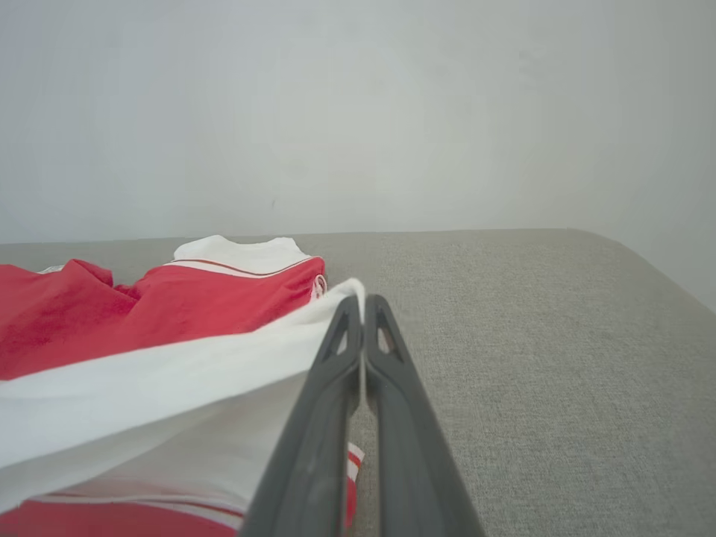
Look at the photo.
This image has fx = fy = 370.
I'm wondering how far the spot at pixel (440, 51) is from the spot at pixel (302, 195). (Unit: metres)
About 0.288 m
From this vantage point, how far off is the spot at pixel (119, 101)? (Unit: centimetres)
About 57.2 cm
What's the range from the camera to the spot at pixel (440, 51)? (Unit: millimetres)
About 516 mm
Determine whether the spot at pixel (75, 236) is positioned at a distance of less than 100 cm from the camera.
Yes
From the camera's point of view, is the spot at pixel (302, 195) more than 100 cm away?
No
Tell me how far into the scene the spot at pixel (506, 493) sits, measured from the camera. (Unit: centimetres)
About 16.9 cm
